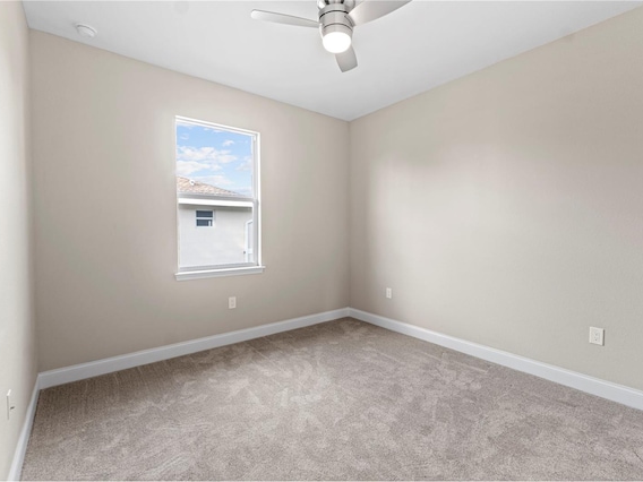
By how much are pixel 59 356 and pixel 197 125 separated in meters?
2.24

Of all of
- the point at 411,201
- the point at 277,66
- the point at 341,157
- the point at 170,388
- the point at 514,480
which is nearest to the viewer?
the point at 514,480

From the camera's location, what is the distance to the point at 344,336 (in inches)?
142

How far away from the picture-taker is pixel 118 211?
281 cm

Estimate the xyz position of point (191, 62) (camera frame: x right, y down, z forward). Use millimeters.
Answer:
(-1100, -1521, 2891)

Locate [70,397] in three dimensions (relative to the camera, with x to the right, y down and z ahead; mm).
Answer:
(-1726, 1083, 2372)

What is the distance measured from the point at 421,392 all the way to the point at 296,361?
3.64 feet

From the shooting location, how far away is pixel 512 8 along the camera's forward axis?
213 centimetres

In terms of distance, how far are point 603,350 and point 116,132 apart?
403 centimetres

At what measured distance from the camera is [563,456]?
1.68 meters

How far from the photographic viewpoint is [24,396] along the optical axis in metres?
1.93

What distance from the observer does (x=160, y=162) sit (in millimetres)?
2999

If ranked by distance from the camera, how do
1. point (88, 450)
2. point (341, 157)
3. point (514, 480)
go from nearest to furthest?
point (514, 480) < point (88, 450) < point (341, 157)

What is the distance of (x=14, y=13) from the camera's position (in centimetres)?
193

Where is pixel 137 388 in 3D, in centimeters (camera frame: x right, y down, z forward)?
(-134, 108, 249)

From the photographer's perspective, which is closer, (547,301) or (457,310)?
(547,301)

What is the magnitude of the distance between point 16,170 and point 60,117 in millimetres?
881

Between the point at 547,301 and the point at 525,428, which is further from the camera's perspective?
the point at 547,301

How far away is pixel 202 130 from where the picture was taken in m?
3.31

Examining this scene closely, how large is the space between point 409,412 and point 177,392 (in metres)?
1.62

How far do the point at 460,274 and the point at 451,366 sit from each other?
85 cm

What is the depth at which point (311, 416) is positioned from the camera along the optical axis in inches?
82.3

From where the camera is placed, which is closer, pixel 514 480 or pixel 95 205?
pixel 514 480
